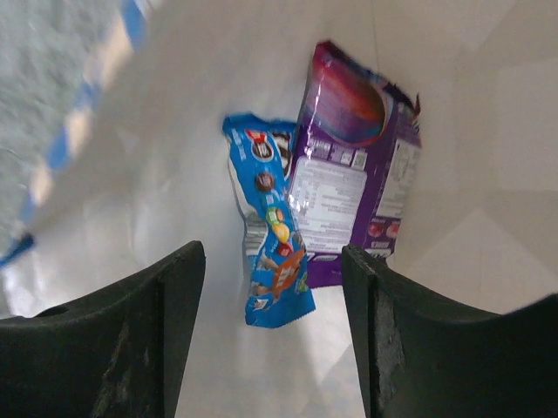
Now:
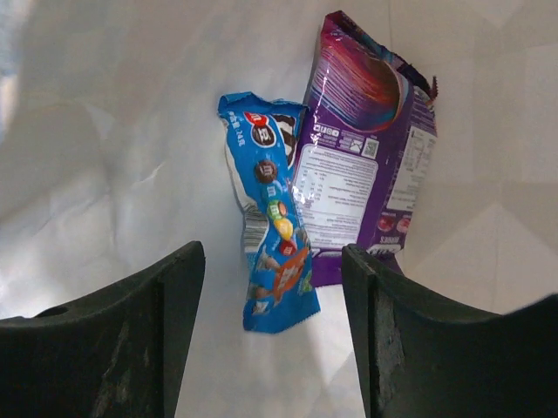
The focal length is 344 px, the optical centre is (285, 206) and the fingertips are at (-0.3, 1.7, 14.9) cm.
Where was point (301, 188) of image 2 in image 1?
[297, 197]
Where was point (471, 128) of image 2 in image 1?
[452, 140]
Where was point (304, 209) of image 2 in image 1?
[300, 216]
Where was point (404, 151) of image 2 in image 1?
[390, 163]
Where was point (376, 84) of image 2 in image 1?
[363, 103]
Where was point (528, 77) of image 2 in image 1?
[504, 93]
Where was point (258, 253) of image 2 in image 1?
[258, 255]
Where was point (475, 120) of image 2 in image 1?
[456, 133]
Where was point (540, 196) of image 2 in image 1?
[518, 202]
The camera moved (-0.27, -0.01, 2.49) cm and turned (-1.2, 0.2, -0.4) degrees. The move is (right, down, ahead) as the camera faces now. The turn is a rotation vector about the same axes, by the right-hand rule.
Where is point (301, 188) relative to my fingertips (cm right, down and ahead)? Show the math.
Same point in image 1: (297, 197)
Lens distortion: small
Corrected for the turn = (297, 197) rotated by (1.2, -0.2, 0.4) degrees = (296, 190)
Parallax in x = 296 - 301 = -5 px, too small to triangulate
Estimated depth ≈ 20.4 cm
Right of the camera = (x - centre x) · depth / focal length = (301 - 285) · 20.4 / 344 = 0.9 cm
Down from the camera = (y - centre y) · depth / focal length = (188 - 206) · 20.4 / 344 = -1.1 cm
Offset = (right, down, depth) - fingertips = (0.9, -1.1, 20.4) - (-0.3, 1.7, 14.9) = (1.2, -2.8, 5.5) cm
Would closing now pinch that exact spot? no
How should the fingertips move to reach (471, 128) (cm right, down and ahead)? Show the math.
Same point in image 1: (452, 140)
Lens distortion: small
Corrected for the turn = (452, 140) rotated by (1.2, -0.2, 0.4) degrees = (452, 134)
Parallax in x = 452 - 471 = -19 px
Pixels from centre = 452 - 285 = 167 px
Depth = (focal length · move right - pixels from centre · move ahead) / parallax = (344 · (-0.27) - 167 · 2.49) / (-19) = (-92.88 - 415.83) / (-19) = -508.71 / (-19) = 26.8 cm
Right of the camera ≈ 14.6 cm
Down from the camera ≈ -6.2 cm
Offset = (right, down, depth) - fingertips = (14.6, -6.2, 26.8) - (-0.3, 1.7, 14.9) = (14.9, -7.9, 11.9) cm
Would closing now pinch that exact spot? no
